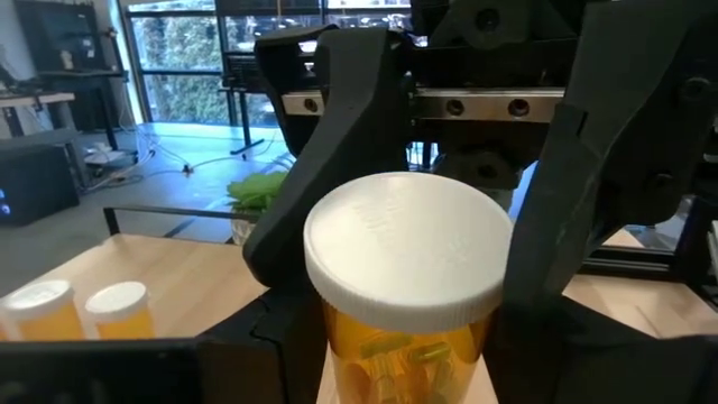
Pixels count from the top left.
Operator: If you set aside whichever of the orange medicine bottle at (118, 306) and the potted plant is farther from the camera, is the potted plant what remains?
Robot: No.
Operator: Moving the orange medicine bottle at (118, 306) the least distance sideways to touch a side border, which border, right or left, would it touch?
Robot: Left.
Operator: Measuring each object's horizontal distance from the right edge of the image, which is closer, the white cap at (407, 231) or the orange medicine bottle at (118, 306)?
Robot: The white cap.
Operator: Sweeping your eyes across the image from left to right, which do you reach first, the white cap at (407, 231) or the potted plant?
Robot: The potted plant.
